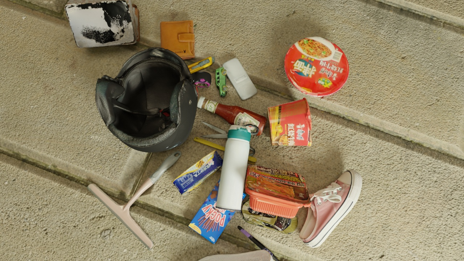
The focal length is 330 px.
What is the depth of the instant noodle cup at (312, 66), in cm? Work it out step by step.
Edge pixels: (284, 66), (349, 66)
Actual size across the view ≈ 19.5 cm
Size in the image = 349 − 284 = 65 px
Distance = focal length × actual size ÷ size in the image = 330 × 19.5 ÷ 65 = 99.0 cm
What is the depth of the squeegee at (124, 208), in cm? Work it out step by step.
Edge pixels: (180, 151), (116, 217)
Actual size across the view ≈ 25.0 cm
Size in the image = √((180 − 116)² + (217 − 151)²) = 92 px
Distance = focal length × actual size ÷ size in the image = 330 × 25.0 ÷ 92 = 89.7 cm
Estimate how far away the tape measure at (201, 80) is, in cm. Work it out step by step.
Edge pixels: (192, 79), (211, 79)
Actual size across the view ≈ 5.5 cm
Size in the image = 211 − 192 = 19 px
Distance = focal length × actual size ÷ size in the image = 330 × 5.5 ÷ 19 = 95.5 cm
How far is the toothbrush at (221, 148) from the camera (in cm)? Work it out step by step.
Edge pixels: (193, 139), (256, 162)
Actual size across the view ≈ 19.2 cm
Size in the image = √((256 − 193)² + (162 − 139)²) = 67 px
Distance = focal length × actual size ÷ size in the image = 330 × 19.2 ÷ 67 = 94.6 cm
